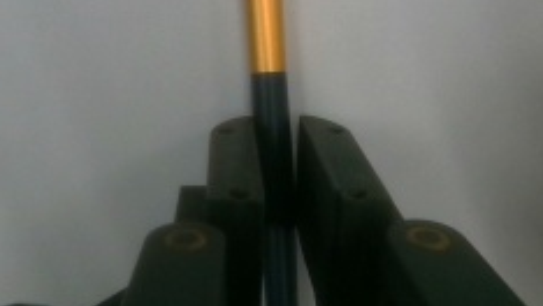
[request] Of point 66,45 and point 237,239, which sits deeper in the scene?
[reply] Point 66,45
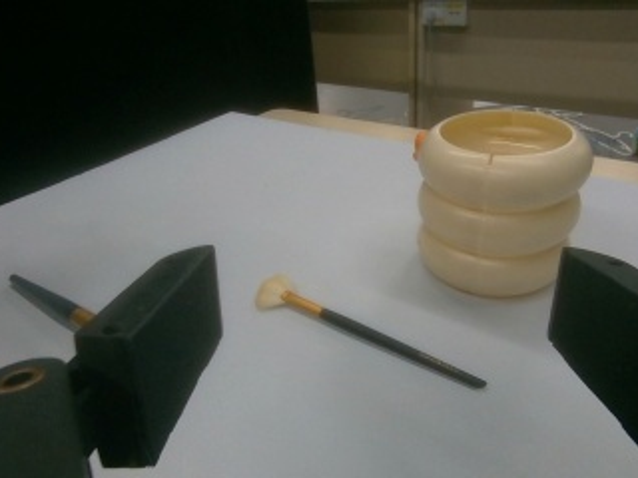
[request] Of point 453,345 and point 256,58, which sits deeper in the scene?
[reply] Point 256,58
